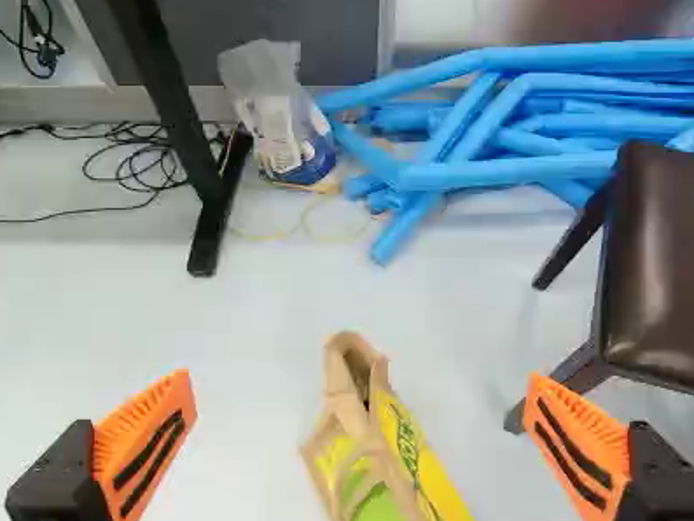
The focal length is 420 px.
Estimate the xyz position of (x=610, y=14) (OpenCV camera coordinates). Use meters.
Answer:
(0.699, -0.648, 1.128)

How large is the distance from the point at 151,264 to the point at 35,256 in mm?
314

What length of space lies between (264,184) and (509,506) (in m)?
1.018

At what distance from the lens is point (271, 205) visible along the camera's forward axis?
1211 mm

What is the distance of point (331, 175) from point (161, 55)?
0.543 m

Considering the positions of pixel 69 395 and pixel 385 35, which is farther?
pixel 385 35

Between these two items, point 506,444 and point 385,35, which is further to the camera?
point 385,35

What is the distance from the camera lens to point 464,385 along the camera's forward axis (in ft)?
2.912

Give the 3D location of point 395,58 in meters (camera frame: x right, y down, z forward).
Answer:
(0.140, -0.567, 1.227)

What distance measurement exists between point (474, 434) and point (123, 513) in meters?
0.827

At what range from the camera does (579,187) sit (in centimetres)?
115.9

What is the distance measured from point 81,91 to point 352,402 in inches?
52.48

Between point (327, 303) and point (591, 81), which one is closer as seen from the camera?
point (327, 303)

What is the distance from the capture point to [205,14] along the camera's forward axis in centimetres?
114.1

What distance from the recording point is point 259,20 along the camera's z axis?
114.3 centimetres

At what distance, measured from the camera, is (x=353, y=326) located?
981 mm

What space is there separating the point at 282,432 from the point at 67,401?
474 mm

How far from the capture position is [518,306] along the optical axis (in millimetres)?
1001

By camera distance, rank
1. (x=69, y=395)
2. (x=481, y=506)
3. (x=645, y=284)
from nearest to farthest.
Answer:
(x=645, y=284) < (x=481, y=506) < (x=69, y=395)

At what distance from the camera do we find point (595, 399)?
0.861m

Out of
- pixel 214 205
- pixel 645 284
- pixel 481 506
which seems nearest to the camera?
pixel 645 284

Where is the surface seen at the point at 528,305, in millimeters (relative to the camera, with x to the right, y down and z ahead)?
(446, 111, 1003)

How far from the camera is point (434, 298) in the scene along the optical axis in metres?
1.020
